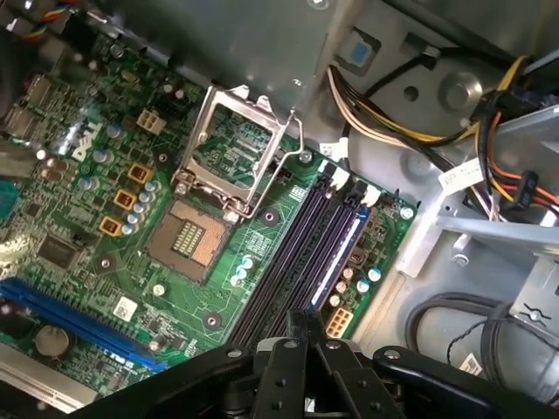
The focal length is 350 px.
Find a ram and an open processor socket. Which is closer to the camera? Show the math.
Ram: at (344, 253), depth ≈ 18.5 cm
Open processor socket: at (187, 236), depth ≈ 21.3 cm
Depths: 18.5 < 21.3
Answer: ram
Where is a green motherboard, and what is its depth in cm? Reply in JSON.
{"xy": [87, 219], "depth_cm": 21.3}
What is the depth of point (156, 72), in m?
0.21
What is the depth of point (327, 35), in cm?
10.0
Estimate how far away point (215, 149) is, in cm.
21.2
